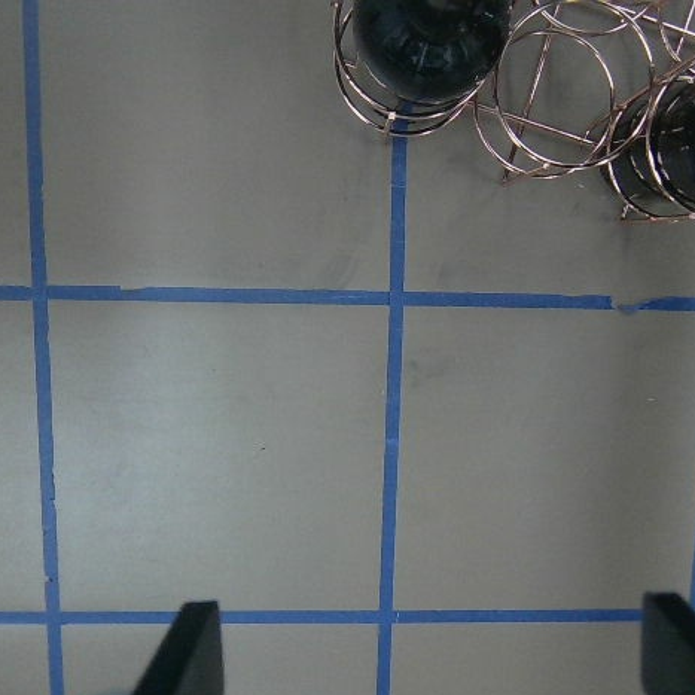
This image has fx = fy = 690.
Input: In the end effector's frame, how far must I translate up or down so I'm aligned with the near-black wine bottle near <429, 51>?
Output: 6.9in up
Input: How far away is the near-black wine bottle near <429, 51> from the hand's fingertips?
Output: 9.1in
